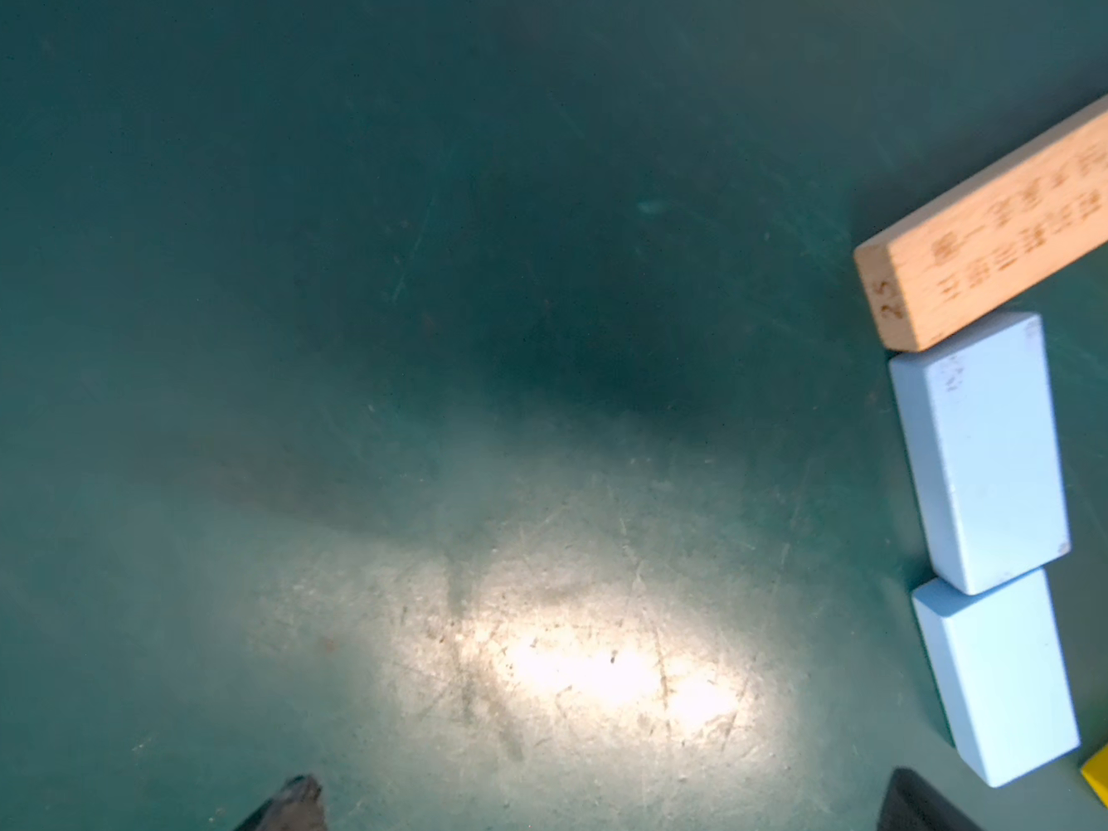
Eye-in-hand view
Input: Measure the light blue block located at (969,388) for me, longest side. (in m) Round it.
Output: 0.06 m
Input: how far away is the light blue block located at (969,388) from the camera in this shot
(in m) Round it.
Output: 0.13 m
